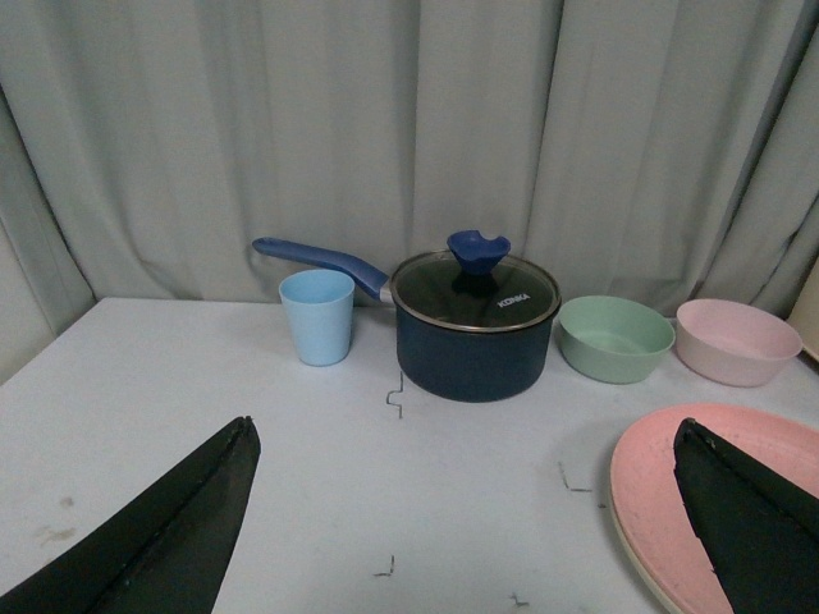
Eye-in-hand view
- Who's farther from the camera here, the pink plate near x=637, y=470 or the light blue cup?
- the light blue cup
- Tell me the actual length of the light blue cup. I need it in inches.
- 4 inches
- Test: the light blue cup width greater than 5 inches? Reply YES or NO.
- NO
